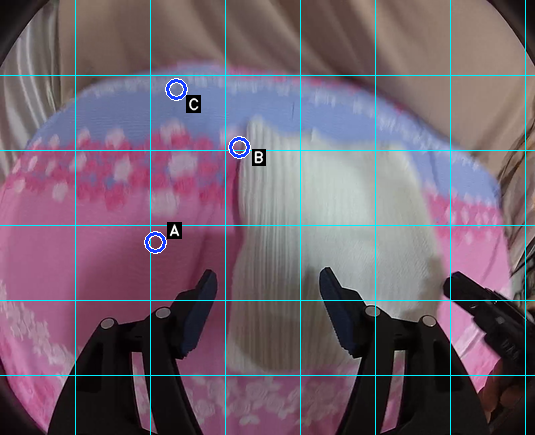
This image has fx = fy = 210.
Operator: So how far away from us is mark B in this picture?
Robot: ~251 mm
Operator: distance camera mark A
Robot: ~184 mm
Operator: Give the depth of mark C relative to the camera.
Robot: ~265 mm
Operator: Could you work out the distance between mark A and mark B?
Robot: ~152 mm
